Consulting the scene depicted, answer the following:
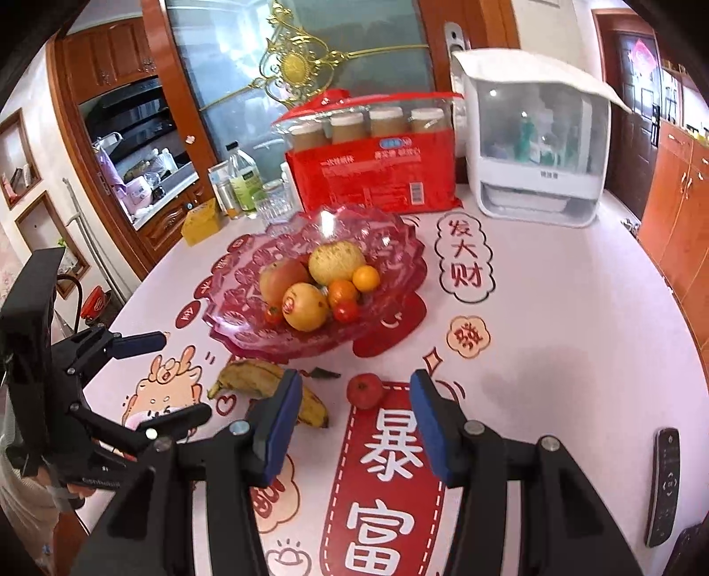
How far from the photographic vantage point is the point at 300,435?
0.24 metres

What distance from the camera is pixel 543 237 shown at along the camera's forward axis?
1.193 feet

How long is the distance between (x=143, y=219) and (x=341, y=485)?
1.57 meters

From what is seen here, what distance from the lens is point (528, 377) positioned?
0.23 metres

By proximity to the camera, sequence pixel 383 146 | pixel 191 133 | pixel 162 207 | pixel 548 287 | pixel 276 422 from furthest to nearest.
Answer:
1. pixel 162 207
2. pixel 191 133
3. pixel 383 146
4. pixel 548 287
5. pixel 276 422

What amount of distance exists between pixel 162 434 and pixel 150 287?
573 millimetres

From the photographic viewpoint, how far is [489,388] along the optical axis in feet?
0.77

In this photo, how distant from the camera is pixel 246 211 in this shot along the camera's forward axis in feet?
2.01

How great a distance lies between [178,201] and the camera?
1320 mm

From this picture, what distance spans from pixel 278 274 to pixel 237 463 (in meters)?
0.28

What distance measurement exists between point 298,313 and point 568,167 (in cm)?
46.0

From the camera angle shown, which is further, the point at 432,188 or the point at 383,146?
the point at 432,188

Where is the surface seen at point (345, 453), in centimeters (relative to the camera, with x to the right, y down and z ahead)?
(-0.9, 13.6, 22.2)

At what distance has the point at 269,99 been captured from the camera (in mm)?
498

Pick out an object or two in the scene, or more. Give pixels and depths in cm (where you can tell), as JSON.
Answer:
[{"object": "white storage box", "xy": [536, 146], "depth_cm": 30.0}, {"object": "remote control", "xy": [665, 483]}, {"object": "loose tomato", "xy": [364, 390], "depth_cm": 23.5}]

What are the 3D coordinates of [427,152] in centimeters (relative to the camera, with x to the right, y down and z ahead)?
(11.6, -24.7, 37.7)

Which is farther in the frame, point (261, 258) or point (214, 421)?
point (261, 258)

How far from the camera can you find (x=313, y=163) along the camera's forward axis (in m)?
0.41
